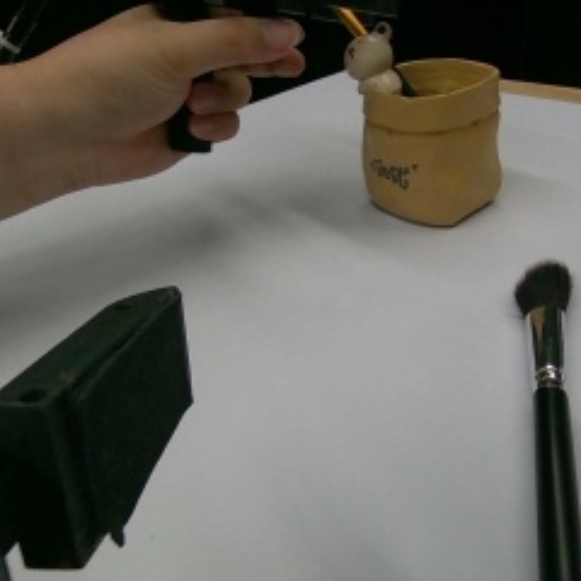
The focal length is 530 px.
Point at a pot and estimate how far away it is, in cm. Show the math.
Location: (434, 146)
Endpoints: (364, 142), (497, 142)
Apparent size = 497 - 364 = 133 px
Physical size ≈ 7.6 cm
Depth = focal length · physical size / apparent size = 530 · 7.6 / 133 = 30.3 cm
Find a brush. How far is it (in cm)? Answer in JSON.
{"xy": [550, 400], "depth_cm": 17.7}
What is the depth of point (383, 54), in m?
0.28
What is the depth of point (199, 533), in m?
0.17
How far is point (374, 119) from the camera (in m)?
0.29
